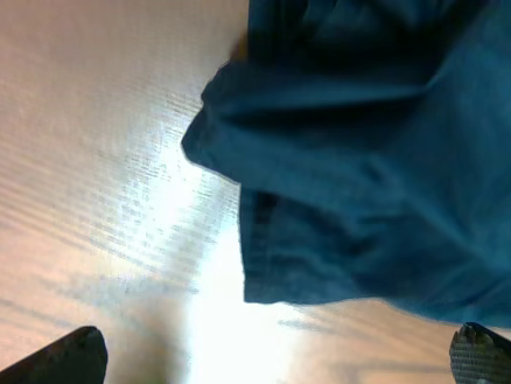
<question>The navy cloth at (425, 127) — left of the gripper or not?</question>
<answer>Nope</answer>
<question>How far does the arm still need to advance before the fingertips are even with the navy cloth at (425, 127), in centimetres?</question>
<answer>Looking down the gripper's axis, the fingertips are behind the navy cloth at (425, 127) by 14.3 centimetres.</answer>
